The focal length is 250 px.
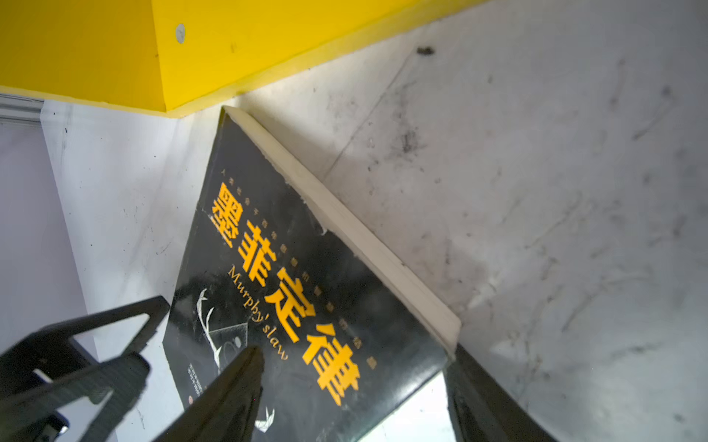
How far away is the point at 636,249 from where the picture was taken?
2.63 inches

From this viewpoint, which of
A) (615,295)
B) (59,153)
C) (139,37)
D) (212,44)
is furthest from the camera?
(59,153)

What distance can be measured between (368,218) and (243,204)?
0.220ft

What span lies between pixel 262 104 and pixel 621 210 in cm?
14.9

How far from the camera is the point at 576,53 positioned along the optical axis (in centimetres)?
6.8

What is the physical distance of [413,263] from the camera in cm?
10.1

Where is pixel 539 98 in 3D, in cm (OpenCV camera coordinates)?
(5.6, -3.2, 7.3)

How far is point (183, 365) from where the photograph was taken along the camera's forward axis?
193 millimetres

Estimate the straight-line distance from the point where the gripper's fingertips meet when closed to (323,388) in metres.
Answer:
0.027

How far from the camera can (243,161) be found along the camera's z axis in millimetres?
125

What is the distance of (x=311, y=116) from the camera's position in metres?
0.118

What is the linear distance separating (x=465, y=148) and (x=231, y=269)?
132mm

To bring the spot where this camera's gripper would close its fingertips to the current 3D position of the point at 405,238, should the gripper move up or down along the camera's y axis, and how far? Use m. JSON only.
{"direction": "up", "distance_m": 0.042}

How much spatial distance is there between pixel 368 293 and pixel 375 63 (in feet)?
0.273

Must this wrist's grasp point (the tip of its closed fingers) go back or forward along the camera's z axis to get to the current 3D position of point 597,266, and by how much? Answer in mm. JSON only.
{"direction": "back", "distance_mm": 23}

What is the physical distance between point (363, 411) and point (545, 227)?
9.1 cm

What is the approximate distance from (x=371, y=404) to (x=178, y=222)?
0.195m

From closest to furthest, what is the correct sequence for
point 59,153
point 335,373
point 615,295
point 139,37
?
point 615,295, point 335,373, point 139,37, point 59,153

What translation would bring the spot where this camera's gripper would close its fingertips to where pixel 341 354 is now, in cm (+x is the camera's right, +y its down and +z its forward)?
(-0.2, 0.3, 0.7)

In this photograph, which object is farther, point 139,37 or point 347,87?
point 139,37

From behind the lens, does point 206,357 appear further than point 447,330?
Yes

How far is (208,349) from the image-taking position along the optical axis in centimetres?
16.8

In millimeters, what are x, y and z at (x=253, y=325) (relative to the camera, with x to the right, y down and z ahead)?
(-52, 56, 134)

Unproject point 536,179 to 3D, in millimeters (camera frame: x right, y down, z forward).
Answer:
(57, -10, 76)

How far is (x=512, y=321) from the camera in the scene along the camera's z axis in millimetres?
85

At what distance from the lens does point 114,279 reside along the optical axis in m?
0.321
